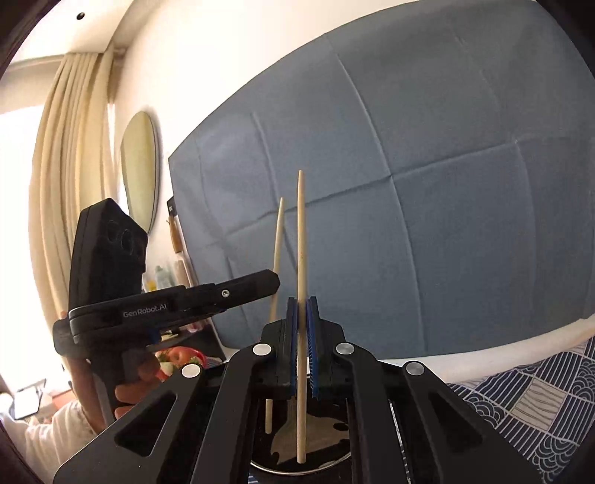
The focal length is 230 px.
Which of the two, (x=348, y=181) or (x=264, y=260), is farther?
(x=264, y=260)

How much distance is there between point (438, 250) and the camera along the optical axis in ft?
0.917

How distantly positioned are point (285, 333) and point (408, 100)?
0.341 meters

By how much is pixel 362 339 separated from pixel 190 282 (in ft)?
1.651

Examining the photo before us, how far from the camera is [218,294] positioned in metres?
0.134

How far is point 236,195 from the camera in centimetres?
46.7

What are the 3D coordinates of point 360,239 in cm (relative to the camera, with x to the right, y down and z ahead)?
(9.8, -1.2, 34.1)

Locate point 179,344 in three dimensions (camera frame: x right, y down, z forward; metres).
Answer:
(-0.337, 0.278, 0.553)

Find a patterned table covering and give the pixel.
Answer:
[528, 405]

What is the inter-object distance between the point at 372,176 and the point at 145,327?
32.2 cm

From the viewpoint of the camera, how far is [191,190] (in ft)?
1.834

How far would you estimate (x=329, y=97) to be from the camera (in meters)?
0.315

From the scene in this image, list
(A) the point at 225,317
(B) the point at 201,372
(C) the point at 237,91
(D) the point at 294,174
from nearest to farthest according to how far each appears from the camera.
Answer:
1. (B) the point at 201,372
2. (D) the point at 294,174
3. (C) the point at 237,91
4. (A) the point at 225,317

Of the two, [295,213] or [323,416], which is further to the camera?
[295,213]

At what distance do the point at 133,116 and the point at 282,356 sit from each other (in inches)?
46.22

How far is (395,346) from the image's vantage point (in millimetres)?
345

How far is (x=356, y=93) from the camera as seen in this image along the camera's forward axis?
0.956 feet

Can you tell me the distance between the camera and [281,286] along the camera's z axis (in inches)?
17.61
